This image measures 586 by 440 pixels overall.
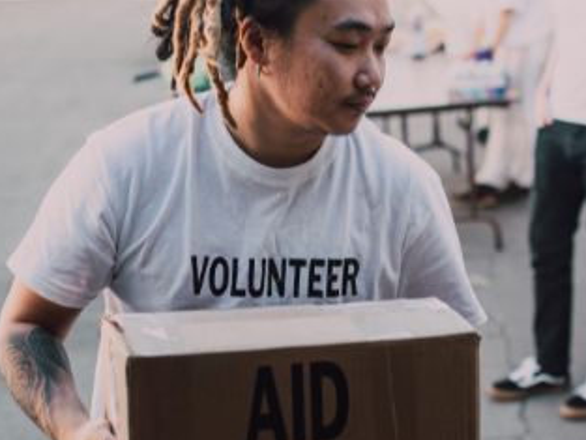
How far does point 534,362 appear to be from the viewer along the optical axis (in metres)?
5.10

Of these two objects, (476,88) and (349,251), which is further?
(476,88)

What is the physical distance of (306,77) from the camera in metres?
2.09

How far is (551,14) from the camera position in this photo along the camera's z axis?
7.31m

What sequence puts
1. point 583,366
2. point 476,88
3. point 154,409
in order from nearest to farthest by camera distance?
1. point 154,409
2. point 583,366
3. point 476,88

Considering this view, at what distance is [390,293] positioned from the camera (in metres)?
2.22

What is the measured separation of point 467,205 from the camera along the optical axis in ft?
25.7

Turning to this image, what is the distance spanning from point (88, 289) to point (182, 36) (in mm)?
478

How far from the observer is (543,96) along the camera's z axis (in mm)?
5050

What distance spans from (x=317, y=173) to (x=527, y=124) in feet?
19.2

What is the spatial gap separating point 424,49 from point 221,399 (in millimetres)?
6827

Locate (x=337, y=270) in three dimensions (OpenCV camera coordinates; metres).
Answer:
(0.07, 0.08, 2.15)

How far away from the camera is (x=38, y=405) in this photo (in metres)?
2.13

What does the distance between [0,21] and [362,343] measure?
14.4 meters

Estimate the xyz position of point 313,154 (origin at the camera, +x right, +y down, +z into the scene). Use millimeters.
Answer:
(35, -111, 2184)

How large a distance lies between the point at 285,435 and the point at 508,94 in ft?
18.7

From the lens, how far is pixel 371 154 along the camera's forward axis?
223cm

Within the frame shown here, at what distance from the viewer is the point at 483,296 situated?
6.29 meters

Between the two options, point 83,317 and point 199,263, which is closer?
point 199,263

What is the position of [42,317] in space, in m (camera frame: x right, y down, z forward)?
(-0.41, 0.16, 2.20)

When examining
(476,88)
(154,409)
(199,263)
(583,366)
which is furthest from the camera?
(476,88)

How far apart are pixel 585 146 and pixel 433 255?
2.69 meters

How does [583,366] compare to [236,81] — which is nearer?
[236,81]
